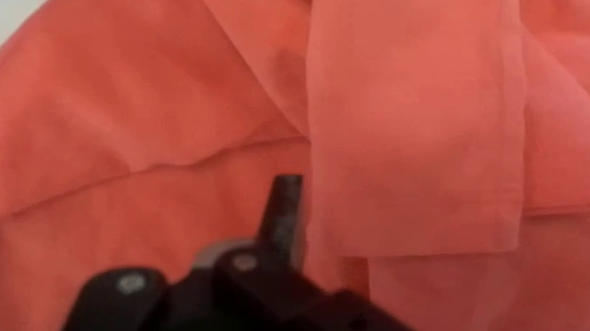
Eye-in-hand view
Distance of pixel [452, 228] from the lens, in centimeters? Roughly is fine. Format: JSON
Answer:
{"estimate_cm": 20}
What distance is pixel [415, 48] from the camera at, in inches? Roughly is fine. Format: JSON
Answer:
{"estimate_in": 8}
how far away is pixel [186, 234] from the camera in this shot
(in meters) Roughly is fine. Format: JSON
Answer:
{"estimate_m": 0.26}
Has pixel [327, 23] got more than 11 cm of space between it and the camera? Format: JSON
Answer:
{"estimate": true}
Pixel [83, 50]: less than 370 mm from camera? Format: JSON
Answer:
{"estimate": true}
